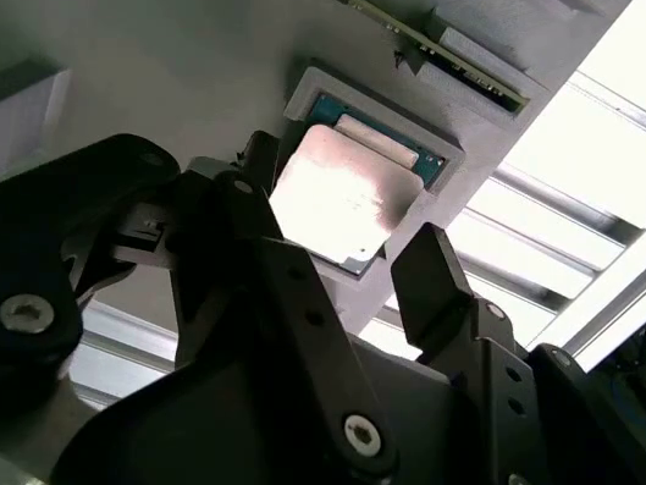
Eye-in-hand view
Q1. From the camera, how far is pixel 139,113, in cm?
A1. 16.1 cm

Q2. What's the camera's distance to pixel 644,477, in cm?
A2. 8.7 cm

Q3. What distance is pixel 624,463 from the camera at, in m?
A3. 0.088 m

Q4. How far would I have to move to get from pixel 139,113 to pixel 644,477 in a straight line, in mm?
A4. 164 mm

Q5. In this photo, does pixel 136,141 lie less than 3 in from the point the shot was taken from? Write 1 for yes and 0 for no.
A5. 0

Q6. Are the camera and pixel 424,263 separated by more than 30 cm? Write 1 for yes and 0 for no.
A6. 0

